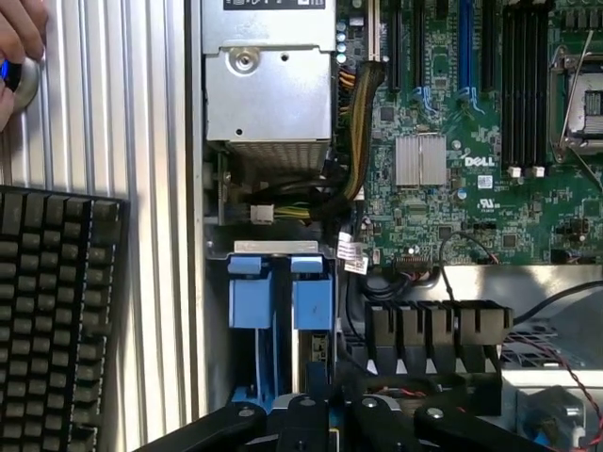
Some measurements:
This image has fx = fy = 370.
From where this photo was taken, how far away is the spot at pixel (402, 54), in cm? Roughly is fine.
32 cm
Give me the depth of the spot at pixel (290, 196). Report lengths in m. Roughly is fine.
0.26 m
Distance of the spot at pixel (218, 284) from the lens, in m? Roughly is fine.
0.20 m
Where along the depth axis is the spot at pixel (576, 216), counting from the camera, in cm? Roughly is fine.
32 cm
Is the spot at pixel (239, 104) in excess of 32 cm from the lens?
no
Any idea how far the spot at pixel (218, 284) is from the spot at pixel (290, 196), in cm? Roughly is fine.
9 cm
